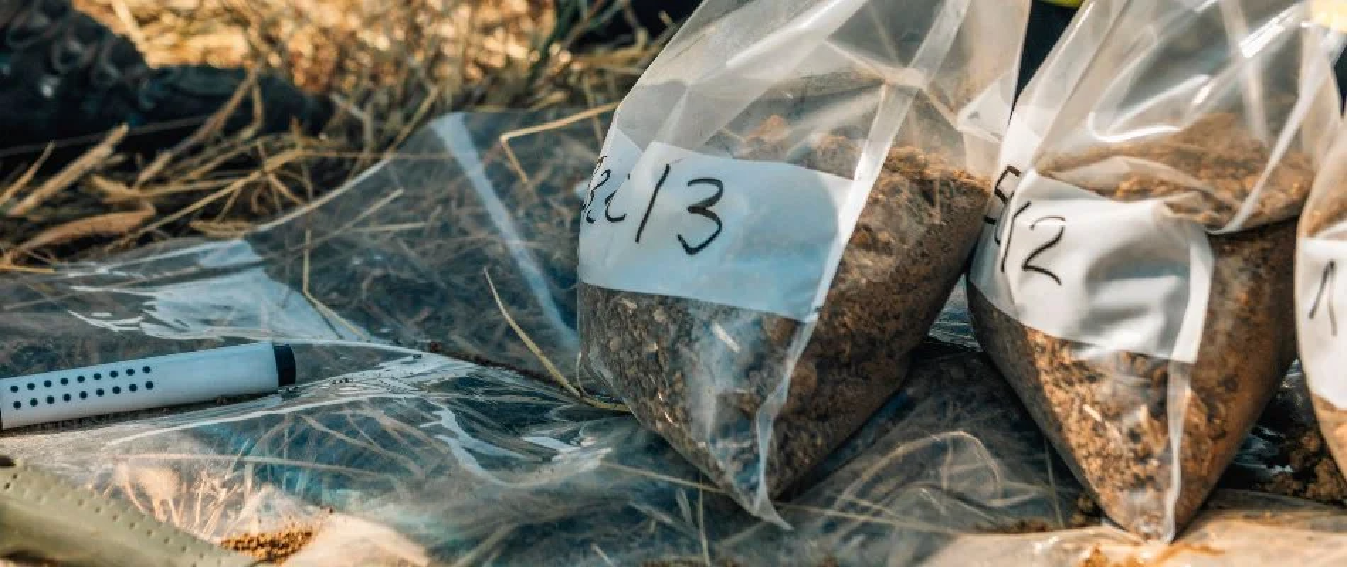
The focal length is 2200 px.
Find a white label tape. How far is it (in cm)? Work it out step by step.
Position in the image: (711, 227)
Endpoints: (583, 213), (844, 244)
Size in pixels = √((844 - 583)² + (244 - 213)²) = 263 px
Real size ≈ 8.0 cm
Distance = focal length · real size / size in pixels = 2200 · 8.0 / 263 = 66.9 cm
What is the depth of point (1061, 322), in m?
0.653
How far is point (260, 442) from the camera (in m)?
0.705
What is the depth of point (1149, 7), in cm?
66.1
